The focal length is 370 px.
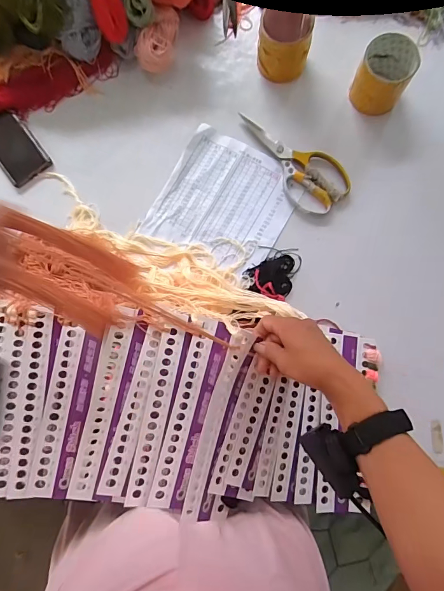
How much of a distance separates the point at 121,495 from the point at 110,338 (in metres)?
0.194

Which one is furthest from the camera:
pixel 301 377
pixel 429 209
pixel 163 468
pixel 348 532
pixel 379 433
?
pixel 348 532

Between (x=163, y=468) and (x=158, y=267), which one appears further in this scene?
(x=158, y=267)

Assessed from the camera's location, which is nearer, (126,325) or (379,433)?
(379,433)

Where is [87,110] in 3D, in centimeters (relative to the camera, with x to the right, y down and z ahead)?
(-23.7, -32.6, 64.5)

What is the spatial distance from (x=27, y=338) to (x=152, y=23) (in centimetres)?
53.1

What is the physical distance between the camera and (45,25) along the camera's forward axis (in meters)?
0.557

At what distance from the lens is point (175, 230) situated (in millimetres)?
601

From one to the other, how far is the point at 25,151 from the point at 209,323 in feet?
1.455

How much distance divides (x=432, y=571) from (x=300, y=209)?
0.473m

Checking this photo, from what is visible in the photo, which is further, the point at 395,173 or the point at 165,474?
the point at 395,173

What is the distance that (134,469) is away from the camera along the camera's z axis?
448mm

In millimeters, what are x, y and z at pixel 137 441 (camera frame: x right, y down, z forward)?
(-105, 183, 455)

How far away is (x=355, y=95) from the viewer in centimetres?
60.6

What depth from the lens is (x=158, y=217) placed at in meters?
0.603

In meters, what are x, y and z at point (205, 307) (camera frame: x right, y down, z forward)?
(-0.026, 0.018, 0.560)

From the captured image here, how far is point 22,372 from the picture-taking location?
0.482 metres

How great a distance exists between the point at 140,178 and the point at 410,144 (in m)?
0.447

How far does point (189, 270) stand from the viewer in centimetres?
58.0

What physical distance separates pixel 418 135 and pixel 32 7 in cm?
62.2

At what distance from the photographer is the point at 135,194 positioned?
620 millimetres

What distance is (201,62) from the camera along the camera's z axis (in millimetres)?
641

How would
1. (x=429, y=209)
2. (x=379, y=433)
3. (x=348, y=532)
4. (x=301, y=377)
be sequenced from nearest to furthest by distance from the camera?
(x=379, y=433)
(x=301, y=377)
(x=429, y=209)
(x=348, y=532)
